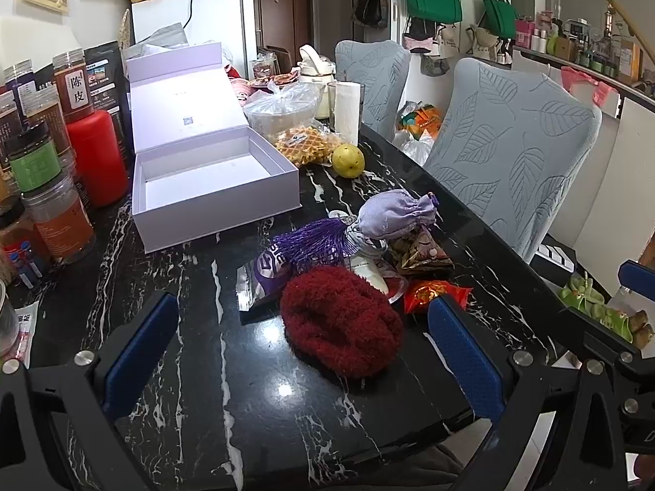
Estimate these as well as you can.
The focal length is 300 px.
Pushing the lilac box seen at [207, 176] leftward: does that bring it nearer the image centre?
no
Which direction of camera yaw, right or left, would take the red bottle seen at [93, 135] farther from the middle of the image?
right
If the items were listed from top to bottom as they appear in the image, would the yellow pear-like fruit seen at [346, 158] come after the purple tassel seen at [322, 242]?
no
If a depth cutoff kept only the closer of the purple tassel seen at [322, 242] and the yellow pear-like fruit seen at [346, 158], would the purple tassel seen at [322, 242] be kept?
yes
Picture this frame reflected across its horizontal center line. On which side of the yellow pear-like fruit seen at [346, 158], left or right, does the red bottle seen at [93, 135] land?
left
